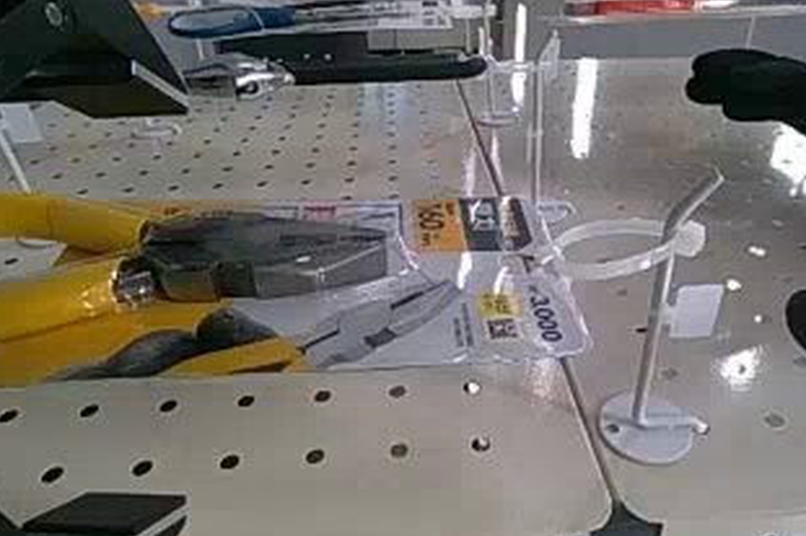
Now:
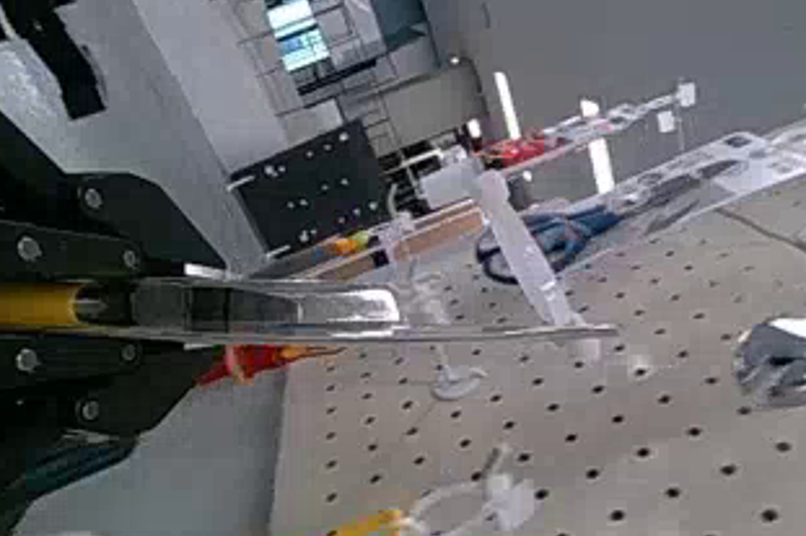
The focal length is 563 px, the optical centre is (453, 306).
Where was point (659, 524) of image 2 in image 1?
hidden
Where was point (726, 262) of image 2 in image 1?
[417, 116]
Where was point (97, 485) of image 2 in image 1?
out of view
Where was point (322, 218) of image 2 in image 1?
hidden
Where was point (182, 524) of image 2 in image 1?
out of view
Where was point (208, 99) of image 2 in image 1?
out of view
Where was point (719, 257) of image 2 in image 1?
[416, 112]
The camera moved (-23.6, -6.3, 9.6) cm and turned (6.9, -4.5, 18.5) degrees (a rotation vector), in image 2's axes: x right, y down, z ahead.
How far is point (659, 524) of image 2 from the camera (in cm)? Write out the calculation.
Same point in image 1: hidden, so can't triangulate
Depth by eye ≈ 25.6 cm
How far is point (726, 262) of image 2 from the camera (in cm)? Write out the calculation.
Same point in image 1: (417, 116)
Lens distortion: small
With the camera's turn undone = (417, 116) rotated by (-6.9, 4.5, -18.5) degrees = (415, 202)
Shift in x = 415 - 726 = -311 px
Pixels from centre = 415 - 453 = -38 px
Depth = (focal length * move right - pixels from centre * move ahead) / shift = (563 * (-23.6) - (-38) * 9.6) / (-311) = (-13286.8 - (-364.8)) / (-311) = -12922 / (-311) = 41.5 cm
